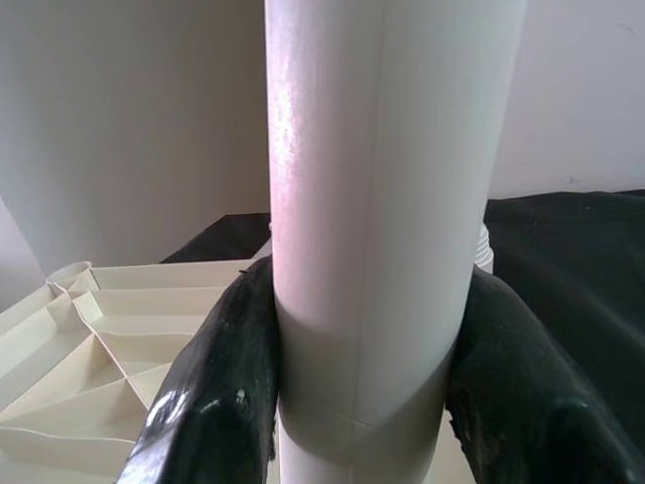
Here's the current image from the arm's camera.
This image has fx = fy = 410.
how far the spot at column 305, row 346 from the spot at column 442, row 349
In centimeters, please. Round it. Write numbers in words. two centimetres
Work out how far the spot at column 523, row 339 is from the camera's viewpoint. In centimeters, please. Round it. Write numbers in words. six centimetres
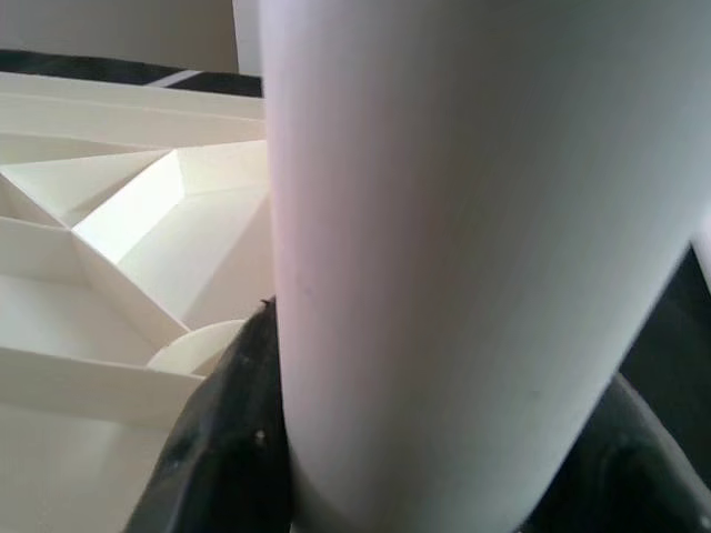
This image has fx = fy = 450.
how far the spot at column 532, row 469 from the spot at column 616, row 100
In centimeters, please. Round it. Write numbers in words. four centimetres
Work out how far the spot at column 284, row 421 is from the camera's viewpoint. In centimeters, please. Round it. Write numbers in words. six centimetres
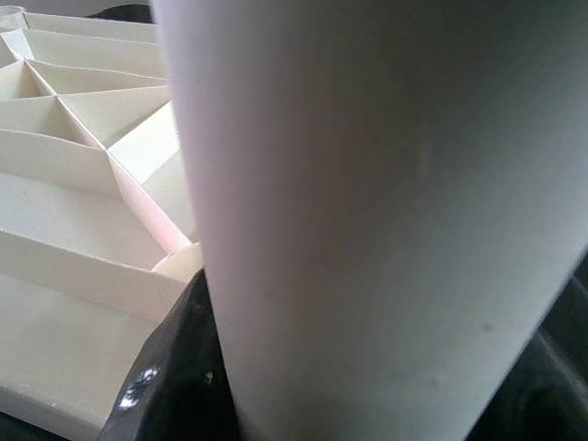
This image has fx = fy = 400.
how far the spot at column 260, row 104 from the spot at column 405, row 262
In centimeters, please. Round it. Write numbers in words. three centimetres
Work out how far the spot at column 405, row 262 is from the camera's viewpoint. In centimeters, please. Round it. Write numbers in words. five centimetres
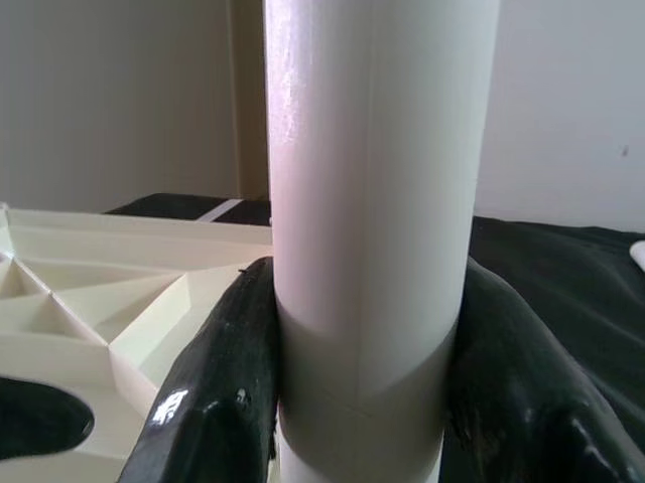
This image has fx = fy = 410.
how far the spot at column 299, row 274 from the spot at column 190, row 361
In centimeters, please. Round it. Write numbers in words. two centimetres
Work out how far the spot at column 416, row 406 is from the camera's viewpoint. In centimeters, please. Round it. Write numbers in words. seven centimetres
